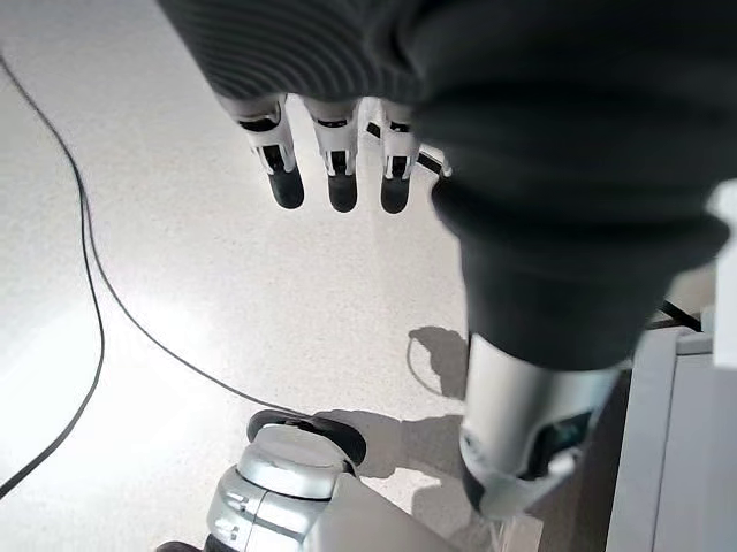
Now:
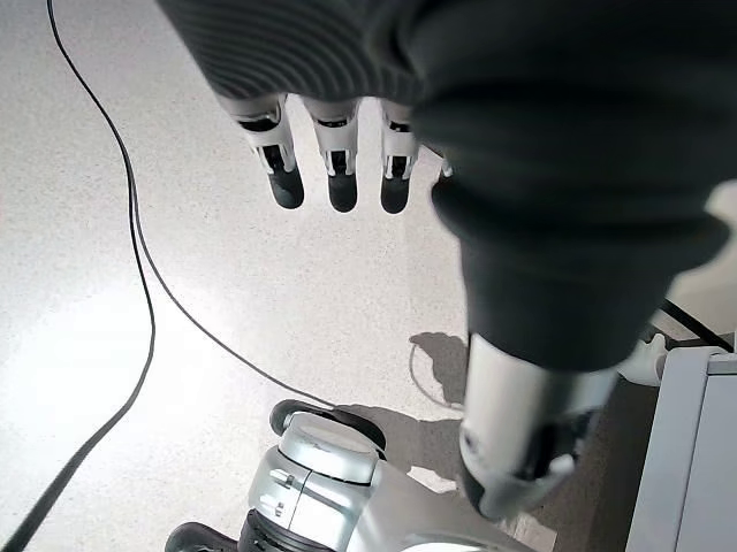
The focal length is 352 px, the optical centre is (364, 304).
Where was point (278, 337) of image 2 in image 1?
[250, 348]
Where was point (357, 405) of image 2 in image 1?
[336, 410]
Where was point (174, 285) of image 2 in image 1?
[134, 304]
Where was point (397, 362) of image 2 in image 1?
[375, 364]
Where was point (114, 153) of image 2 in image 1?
[66, 171]
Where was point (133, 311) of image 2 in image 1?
[95, 333]
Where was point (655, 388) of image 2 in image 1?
[630, 369]
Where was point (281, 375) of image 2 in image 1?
[254, 387]
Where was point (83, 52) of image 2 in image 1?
[29, 68]
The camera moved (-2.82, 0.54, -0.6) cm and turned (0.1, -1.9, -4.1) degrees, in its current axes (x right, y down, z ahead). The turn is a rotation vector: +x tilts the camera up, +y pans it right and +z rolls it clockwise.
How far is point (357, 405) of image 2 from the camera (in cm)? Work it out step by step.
In image 1: (336, 410)
Lens distortion: small
With the camera's turn undone = (336, 410) rotated by (-0.1, 1.9, 4.1) degrees = (340, 409)
Parallax in x = 340 - 357 = -17 px
Pixels from centre = 340 - 364 = -24 px
Depth = (focal length * move right - pixels from centre * move ahead) / parallax = (352 * (-2.82) - (-24) * (-0.6)) / (-17) = (-992.64 - 14.4) / (-17) = -1007.04 / (-17) = 59.2 cm
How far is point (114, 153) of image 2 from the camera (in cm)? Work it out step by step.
In image 1: (66, 171)
Lens distortion: small
With the camera's turn undone = (66, 171) rotated by (-0.1, 1.9, 4.1) degrees = (96, 155)
Parallax in x = 96 - 114 = -18 px
Pixels from centre = 96 - 364 = -268 px
Depth = (focal length * move right - pixels from centre * move ahead) / parallax = (352 * (-2.82) - (-268) * (-0.6)) / (-18) = (-992.64 - 160.8) / (-18) = -1153.44 / (-18) = 64.1 cm
